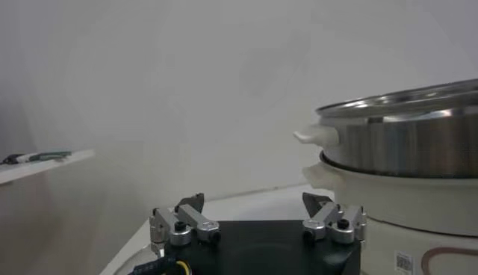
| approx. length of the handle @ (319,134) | 5.7 centimetres |
